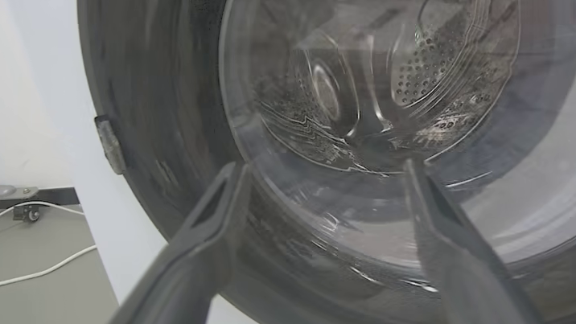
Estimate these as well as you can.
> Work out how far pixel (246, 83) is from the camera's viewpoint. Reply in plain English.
The camera is 356 mm from pixel (246, 83).
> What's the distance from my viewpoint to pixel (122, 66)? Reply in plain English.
304 mm.
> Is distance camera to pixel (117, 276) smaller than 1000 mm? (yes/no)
yes
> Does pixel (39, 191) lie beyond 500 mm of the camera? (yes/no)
yes
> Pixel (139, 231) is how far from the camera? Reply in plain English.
I'd estimate 413 mm.
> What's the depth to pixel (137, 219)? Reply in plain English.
It's roughly 404 mm from the lens.
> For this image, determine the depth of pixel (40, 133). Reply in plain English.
Estimated at 1005 mm.
